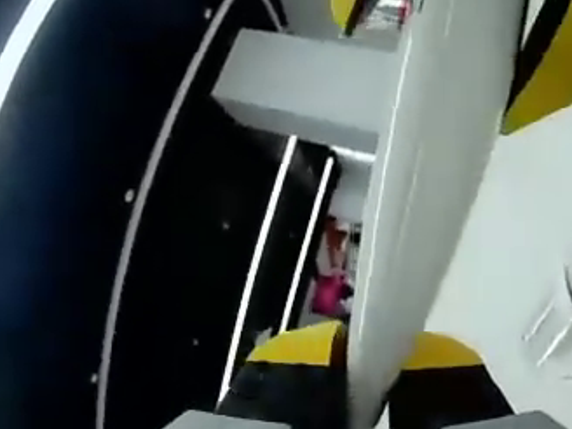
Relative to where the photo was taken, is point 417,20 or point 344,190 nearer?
point 417,20

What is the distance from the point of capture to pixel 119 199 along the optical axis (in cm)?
266.9

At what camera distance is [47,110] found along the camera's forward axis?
1.873 metres

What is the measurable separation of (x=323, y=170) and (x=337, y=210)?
64.1 centimetres

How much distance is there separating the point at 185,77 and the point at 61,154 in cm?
117.7

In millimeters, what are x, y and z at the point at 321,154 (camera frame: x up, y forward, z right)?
(879, 5325, 521)

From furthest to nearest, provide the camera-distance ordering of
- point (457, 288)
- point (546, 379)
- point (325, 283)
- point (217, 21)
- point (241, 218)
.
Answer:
point (325, 283)
point (241, 218)
point (217, 21)
point (457, 288)
point (546, 379)

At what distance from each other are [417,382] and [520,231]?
0.675ft

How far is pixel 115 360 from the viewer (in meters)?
2.981

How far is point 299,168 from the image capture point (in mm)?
5311

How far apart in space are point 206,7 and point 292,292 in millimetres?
4172

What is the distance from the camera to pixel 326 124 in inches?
114.47

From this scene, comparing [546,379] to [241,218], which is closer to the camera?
[546,379]

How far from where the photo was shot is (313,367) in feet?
0.306

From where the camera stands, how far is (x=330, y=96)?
281.3 cm

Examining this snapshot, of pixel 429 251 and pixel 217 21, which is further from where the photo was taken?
pixel 217 21

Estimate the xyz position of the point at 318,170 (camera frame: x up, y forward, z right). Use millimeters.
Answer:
(651, 5362, 473)

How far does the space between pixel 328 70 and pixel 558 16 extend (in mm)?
2996

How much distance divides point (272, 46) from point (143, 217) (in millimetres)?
1832

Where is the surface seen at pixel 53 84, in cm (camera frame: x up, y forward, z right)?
(70.0, 183.4, -148.0)

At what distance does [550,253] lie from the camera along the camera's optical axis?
0.173 meters

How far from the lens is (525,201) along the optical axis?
0.762ft

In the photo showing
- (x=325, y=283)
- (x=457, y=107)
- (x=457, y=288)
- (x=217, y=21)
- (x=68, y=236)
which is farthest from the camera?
(x=325, y=283)
